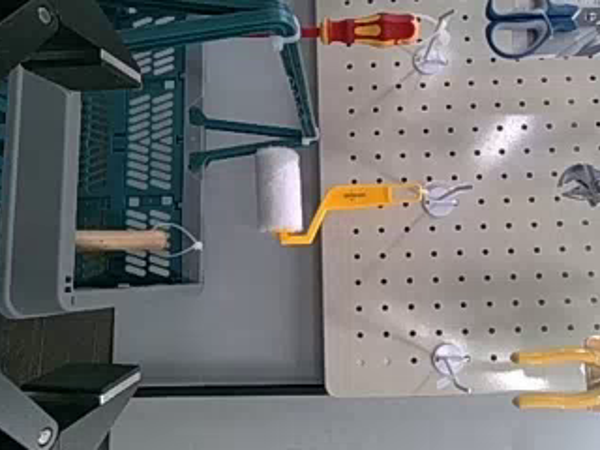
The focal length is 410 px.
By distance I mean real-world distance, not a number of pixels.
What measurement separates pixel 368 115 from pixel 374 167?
0.214ft

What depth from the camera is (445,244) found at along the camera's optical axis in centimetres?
44.6

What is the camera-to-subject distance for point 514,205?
0.44 metres

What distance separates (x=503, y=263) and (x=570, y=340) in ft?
0.36

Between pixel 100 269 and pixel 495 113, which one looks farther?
pixel 495 113

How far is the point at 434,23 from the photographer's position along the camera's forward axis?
487mm

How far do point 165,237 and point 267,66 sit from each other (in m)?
0.28

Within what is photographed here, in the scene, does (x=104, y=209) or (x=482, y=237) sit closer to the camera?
(x=104, y=209)

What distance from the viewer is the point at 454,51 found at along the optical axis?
47.8cm

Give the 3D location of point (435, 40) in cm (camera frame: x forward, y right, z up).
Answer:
(48.0, 16.5, 22.5)

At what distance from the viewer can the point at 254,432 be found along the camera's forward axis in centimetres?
46.1

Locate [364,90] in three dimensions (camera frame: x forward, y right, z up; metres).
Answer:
(0.484, 0.078, 0.162)

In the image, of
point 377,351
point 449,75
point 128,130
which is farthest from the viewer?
point 449,75

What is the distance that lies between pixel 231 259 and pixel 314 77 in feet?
0.84

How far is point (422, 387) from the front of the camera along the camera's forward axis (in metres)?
0.43

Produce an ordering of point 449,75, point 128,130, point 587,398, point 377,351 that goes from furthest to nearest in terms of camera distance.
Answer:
point 449,75
point 377,351
point 128,130
point 587,398

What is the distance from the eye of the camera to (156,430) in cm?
47.2

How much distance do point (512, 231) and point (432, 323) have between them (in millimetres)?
139

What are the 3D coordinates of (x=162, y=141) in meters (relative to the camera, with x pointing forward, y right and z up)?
(0.406, -0.132, 0.081)

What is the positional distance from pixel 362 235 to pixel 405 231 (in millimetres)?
49

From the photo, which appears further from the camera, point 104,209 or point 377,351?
point 377,351

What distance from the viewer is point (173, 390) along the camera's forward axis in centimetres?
48.0

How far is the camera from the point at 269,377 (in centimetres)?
47.8
